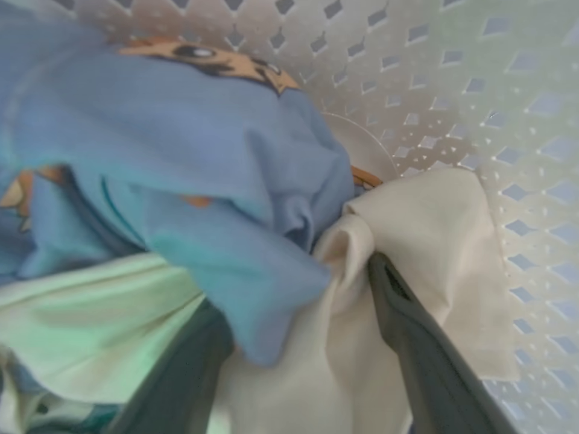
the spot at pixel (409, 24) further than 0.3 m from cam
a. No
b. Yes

a

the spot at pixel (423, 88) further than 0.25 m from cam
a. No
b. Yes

a

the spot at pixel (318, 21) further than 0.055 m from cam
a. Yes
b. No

a

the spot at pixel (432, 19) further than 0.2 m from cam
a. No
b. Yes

a

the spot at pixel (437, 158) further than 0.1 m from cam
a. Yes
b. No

a

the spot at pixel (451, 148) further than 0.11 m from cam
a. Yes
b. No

a

